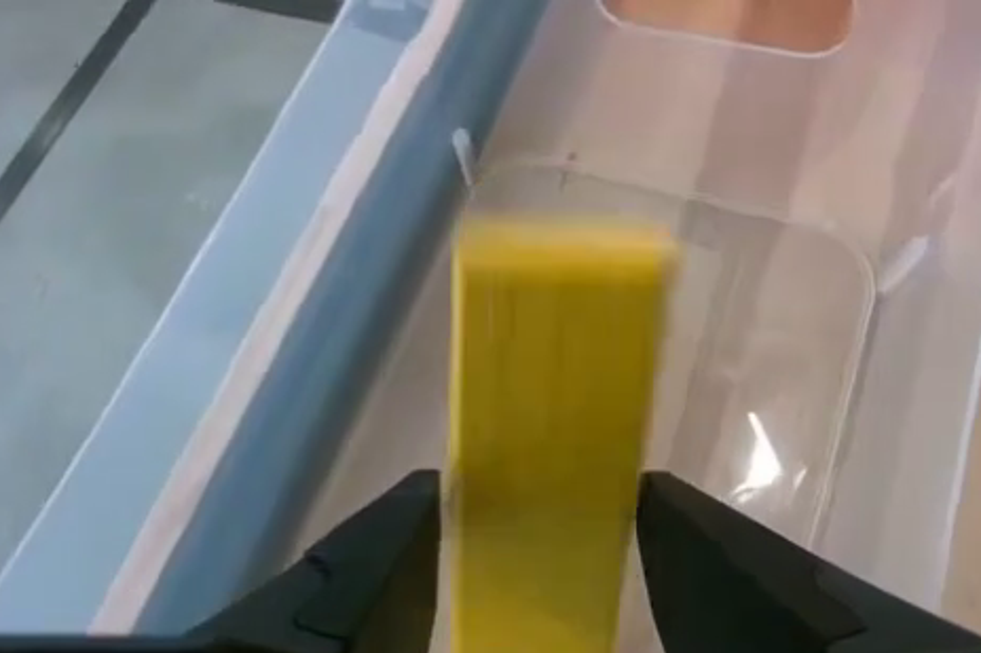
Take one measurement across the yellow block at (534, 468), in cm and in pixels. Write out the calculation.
Real span ≈ 2.8 cm
Edges: (451, 459), (636, 481)
Span in pixels = √((636 − 451)² + (481 − 459)²) = 186 px
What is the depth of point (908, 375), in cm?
17.6
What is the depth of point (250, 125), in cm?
125.8
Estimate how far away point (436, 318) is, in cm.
20.0
